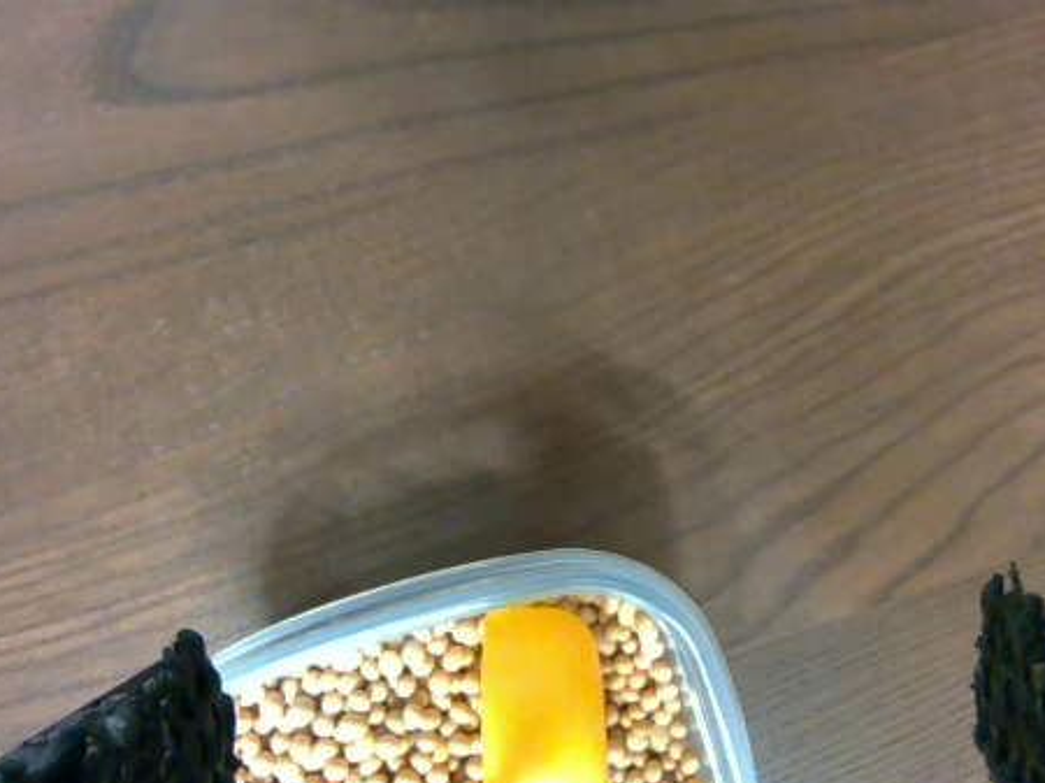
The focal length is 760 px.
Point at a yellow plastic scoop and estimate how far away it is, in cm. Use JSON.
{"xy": [546, 774], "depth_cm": 18.2}
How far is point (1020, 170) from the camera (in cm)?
29.1
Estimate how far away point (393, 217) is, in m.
0.267
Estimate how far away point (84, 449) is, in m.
0.259
